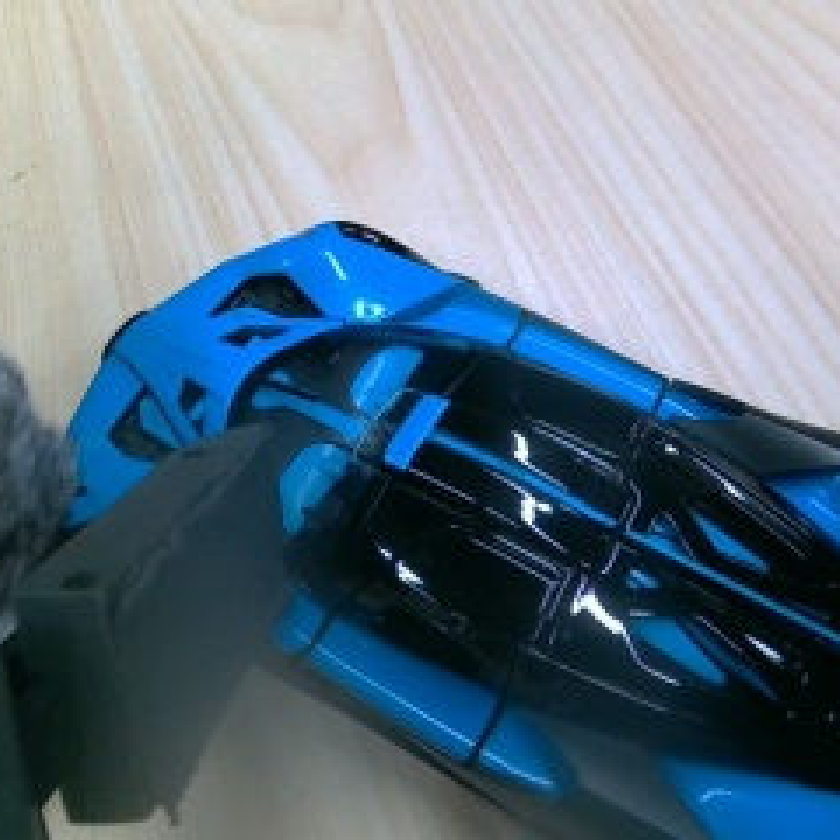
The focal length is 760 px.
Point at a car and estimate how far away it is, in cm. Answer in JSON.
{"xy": [586, 558], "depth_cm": 8.7}
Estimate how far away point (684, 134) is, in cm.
17.3
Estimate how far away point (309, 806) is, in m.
0.109
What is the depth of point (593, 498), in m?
0.091
